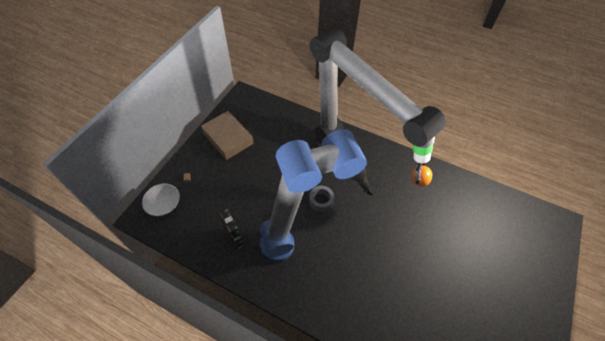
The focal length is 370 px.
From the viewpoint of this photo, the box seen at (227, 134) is 1.82 m away.
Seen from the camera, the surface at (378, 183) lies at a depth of 1.75 m.
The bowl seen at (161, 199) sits 1.68 m from the camera.
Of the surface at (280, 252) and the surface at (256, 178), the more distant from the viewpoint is the surface at (256, 178).
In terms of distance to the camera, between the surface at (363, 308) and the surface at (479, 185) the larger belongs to the surface at (479, 185).
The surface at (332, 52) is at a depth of 1.37 m.
